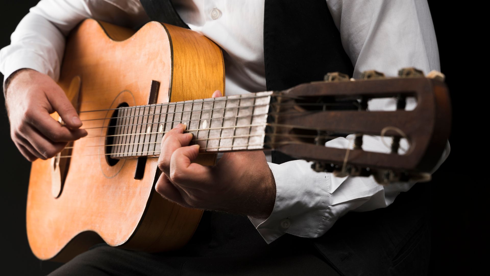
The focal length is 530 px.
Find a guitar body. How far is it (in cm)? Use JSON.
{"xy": [89, 170], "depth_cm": 79.5}
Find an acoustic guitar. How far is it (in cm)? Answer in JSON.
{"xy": [179, 93], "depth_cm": 68.6}
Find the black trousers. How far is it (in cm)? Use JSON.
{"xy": [208, 254], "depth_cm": 73.7}
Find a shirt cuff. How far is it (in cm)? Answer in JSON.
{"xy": [296, 201], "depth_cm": 62.5}
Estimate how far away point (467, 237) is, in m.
0.834
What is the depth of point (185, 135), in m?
0.570
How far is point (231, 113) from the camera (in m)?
0.539
